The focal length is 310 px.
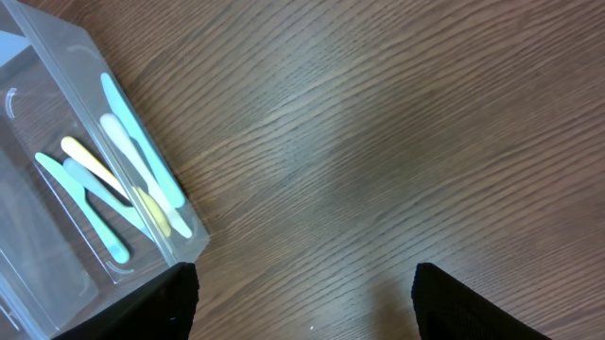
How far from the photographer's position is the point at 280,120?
1.135 ft

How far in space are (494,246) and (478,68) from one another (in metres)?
0.198

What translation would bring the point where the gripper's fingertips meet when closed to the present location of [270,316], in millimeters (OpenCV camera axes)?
(-38, 159, 304)

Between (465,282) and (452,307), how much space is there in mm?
345

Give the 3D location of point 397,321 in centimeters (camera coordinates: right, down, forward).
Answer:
(12.1, 19.0, 37.8)

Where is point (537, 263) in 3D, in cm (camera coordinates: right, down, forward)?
(26.9, 10.7, 34.4)

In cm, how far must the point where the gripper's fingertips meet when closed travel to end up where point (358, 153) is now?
26.2

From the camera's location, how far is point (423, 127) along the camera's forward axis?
32.9 centimetres

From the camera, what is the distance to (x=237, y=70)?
0.340 meters

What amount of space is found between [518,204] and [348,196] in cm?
18.5

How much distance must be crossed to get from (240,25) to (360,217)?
0.253m

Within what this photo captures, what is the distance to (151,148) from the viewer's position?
36.2 centimetres

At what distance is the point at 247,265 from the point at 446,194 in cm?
25.3

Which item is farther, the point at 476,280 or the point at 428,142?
the point at 476,280

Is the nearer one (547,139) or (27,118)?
(547,139)

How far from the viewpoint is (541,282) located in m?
0.348

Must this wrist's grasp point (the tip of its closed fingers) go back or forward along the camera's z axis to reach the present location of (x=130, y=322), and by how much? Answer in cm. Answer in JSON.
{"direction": "back", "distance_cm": 3.3}

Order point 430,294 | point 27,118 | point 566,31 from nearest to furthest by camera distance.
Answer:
point 430,294 → point 566,31 → point 27,118

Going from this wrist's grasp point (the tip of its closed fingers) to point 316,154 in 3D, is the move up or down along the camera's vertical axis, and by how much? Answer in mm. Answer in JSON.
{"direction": "up", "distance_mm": 51}

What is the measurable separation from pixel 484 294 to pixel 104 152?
43.5 centimetres

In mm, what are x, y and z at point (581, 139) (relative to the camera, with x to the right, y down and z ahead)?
(291, -30, 313)

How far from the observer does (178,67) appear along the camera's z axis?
348 mm

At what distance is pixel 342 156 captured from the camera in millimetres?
345

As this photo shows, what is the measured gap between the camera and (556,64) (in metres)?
0.302

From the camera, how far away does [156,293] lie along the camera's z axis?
7.2 cm

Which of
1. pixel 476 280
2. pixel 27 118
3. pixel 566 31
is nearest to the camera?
pixel 566 31

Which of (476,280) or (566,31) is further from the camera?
(476,280)
